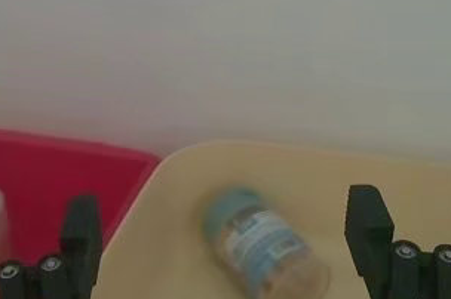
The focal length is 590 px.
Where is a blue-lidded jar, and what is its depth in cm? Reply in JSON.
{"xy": [264, 255], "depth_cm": 36.2}
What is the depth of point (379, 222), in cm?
16.0
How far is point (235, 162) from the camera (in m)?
0.417
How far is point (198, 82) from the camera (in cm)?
43.8
